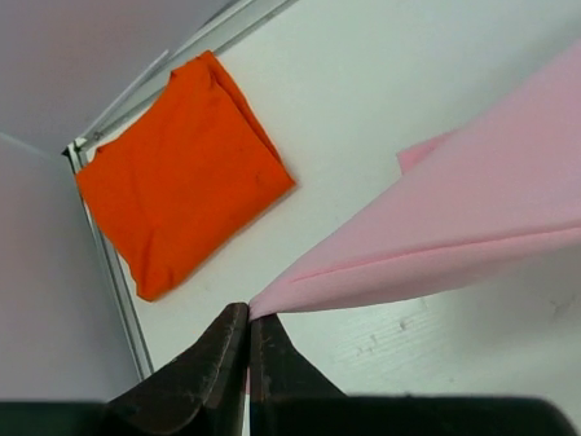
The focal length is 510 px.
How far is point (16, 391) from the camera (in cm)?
47.9
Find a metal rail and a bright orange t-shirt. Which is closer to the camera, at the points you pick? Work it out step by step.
Metal rail: pixel (114, 287), depth ≈ 64.0 cm
Bright orange t-shirt: pixel (183, 174), depth ≈ 56.9 cm
Comparison: 56.9 < 64.0
Closer: bright orange t-shirt
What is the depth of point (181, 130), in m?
0.576
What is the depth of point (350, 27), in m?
0.535
